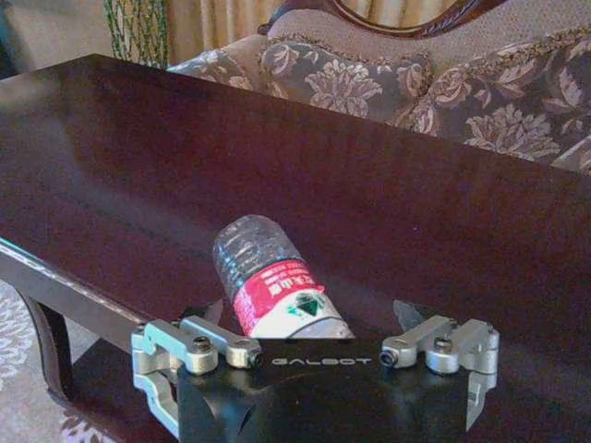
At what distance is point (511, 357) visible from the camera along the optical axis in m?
0.28

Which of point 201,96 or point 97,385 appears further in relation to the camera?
point 97,385

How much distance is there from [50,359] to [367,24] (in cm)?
166.6

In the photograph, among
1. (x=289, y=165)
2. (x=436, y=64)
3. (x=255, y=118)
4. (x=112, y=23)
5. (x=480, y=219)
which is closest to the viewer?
(x=480, y=219)

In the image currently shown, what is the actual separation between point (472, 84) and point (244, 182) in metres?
1.16

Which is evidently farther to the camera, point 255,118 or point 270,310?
point 255,118

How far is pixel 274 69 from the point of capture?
1.52 m

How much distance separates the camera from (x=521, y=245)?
37.7 cm

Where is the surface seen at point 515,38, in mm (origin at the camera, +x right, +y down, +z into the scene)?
(813, -675, 1295)

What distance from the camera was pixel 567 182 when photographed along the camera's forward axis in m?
0.47

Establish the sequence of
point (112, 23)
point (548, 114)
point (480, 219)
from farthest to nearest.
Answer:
point (112, 23) > point (548, 114) > point (480, 219)

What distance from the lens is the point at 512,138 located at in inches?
49.08

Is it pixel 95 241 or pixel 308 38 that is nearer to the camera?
pixel 95 241

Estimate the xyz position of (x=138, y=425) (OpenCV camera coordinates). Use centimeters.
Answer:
(-37.5, 49.6, 88.3)

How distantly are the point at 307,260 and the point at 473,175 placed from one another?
272 mm

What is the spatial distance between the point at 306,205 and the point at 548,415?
0.28 metres

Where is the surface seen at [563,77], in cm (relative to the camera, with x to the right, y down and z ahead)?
(87.0, -46.8, 114.3)

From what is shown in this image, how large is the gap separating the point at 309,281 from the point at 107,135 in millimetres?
417

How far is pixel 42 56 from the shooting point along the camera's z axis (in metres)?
2.30

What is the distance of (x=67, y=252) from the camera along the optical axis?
35.0cm

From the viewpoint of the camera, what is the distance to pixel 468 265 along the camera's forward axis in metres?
0.35

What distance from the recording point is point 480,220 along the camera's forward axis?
405 millimetres

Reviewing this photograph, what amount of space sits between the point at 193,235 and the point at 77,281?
0.383 ft
